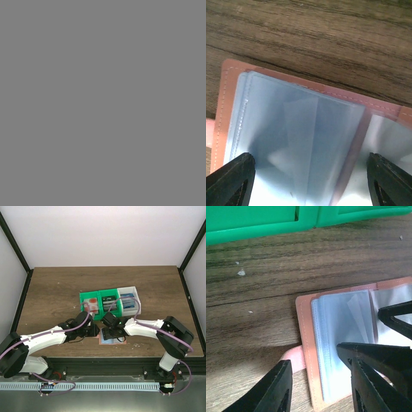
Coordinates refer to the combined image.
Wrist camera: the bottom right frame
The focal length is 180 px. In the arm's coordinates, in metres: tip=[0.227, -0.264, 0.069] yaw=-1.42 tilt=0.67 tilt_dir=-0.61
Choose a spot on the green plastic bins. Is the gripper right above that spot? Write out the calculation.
Green plastic bins: at (243, 219)
Where the gripper would land: (287, 349)
Offset right in the picture ≈ -0.038 m
Offset up in the picture ≈ 0.086 m
Picture right, in the arm's axes = (cos(yaw), sin(yaw)) = (cos(-1.42), sin(-1.42)) = (0.150, -0.989)
Picture up, in the arm's axes = (-sin(yaw), cos(yaw)) = (0.989, 0.150)
Move = offset right × picture right + offset up × picture up = -0.038 × (0.150, -0.989) + 0.086 × (0.989, 0.150) = (0.079, 0.050) m
New position = tip + move = (0.227, -0.264) + (0.079, 0.050) = (0.306, -0.214) m
Distance to move = √(0.079² + 0.050²) = 0.093 m
Lined up (within 0.02 m)? 0.093 ≥ 0.02, so no
